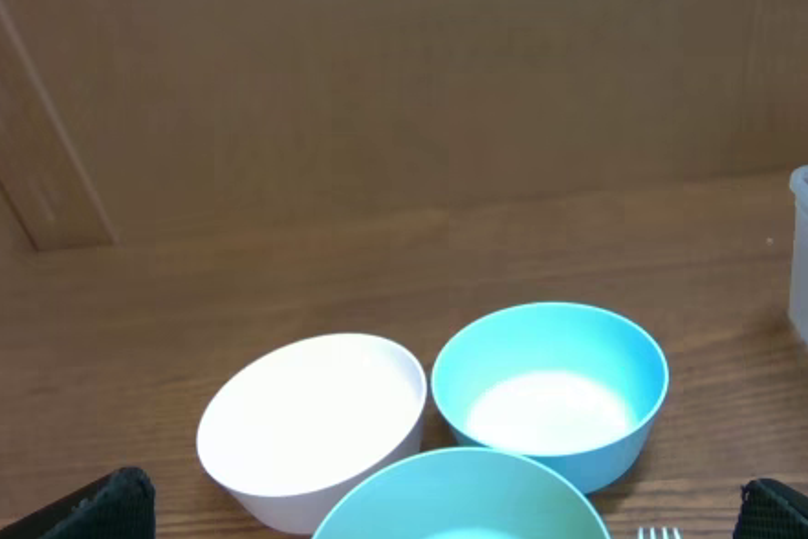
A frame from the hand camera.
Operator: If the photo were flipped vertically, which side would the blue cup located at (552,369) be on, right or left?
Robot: right
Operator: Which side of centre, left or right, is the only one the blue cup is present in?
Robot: right
